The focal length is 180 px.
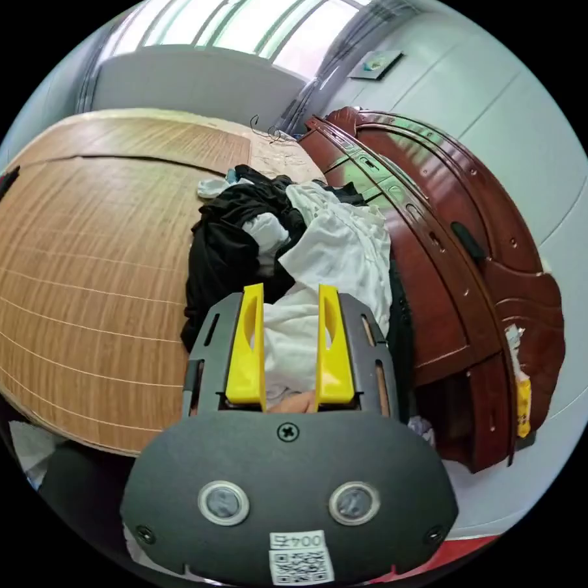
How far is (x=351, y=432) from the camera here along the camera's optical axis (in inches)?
1.69

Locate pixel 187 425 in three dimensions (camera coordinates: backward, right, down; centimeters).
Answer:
(-4.3, -3.4, 4.2)

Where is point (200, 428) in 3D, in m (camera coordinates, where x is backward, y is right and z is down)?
(-0.042, -0.029, 0.042)

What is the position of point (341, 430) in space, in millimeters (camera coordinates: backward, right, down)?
(-44, 14, 40)

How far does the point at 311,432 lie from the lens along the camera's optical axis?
4.4cm

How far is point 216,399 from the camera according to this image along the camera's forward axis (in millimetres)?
56

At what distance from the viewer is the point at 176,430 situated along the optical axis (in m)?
0.040

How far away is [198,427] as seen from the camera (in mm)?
43

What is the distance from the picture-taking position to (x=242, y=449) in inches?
1.54

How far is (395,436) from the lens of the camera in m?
0.040

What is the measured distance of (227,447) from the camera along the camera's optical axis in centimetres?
3.9

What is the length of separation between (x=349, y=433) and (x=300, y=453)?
0.61 inches

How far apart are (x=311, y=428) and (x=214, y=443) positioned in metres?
0.029

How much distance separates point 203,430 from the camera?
42 millimetres
